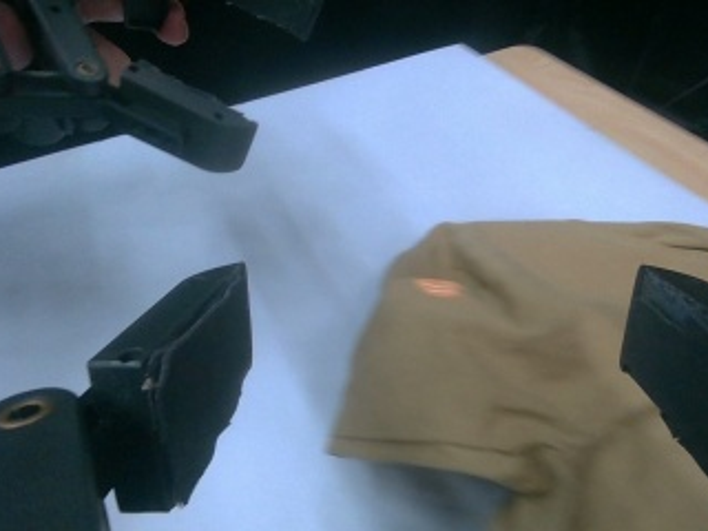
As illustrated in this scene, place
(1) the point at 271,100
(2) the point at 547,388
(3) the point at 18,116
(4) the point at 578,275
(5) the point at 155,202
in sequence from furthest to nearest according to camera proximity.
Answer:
(1) the point at 271,100 → (5) the point at 155,202 → (4) the point at 578,275 → (2) the point at 547,388 → (3) the point at 18,116

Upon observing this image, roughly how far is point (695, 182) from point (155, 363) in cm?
43.6

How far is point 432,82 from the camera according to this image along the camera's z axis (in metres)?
0.471

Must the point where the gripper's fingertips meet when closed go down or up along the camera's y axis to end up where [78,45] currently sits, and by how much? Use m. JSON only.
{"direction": "up", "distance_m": 0.073}

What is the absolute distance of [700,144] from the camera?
399 millimetres

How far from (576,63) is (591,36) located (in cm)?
7.9

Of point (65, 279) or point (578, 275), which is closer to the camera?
point (578, 275)

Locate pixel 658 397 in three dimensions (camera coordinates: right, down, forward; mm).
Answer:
(54, 23, 80)

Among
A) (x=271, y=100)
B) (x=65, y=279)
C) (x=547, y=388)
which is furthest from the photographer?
(x=271, y=100)

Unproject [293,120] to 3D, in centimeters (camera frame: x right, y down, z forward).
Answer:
(-5.4, -13.2, 44.3)

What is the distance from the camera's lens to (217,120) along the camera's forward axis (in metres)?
0.154

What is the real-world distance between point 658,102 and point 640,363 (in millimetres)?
1543

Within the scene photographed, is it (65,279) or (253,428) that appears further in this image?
(65,279)

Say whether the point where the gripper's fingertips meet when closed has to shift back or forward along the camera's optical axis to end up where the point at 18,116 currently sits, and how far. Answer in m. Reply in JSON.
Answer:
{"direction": "forward", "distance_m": 0.039}

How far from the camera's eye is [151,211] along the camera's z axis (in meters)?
0.371

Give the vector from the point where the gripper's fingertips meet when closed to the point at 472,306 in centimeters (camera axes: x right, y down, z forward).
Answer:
(5.0, 1.7, 15.6)

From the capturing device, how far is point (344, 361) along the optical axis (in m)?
0.264

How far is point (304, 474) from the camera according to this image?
0.737 ft

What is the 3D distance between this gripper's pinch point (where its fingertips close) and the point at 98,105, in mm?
116

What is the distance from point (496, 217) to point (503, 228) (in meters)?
0.014

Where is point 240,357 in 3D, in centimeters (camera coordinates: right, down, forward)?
(-2.0, 1.6, 8.8)

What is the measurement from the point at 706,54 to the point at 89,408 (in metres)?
1.553

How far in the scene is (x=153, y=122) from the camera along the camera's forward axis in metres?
0.157

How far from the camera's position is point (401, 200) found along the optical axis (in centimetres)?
35.2

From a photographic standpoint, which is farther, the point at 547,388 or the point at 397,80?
the point at 397,80

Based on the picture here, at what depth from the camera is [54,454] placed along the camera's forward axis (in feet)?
0.174

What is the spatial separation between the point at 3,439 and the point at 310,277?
0.833ft
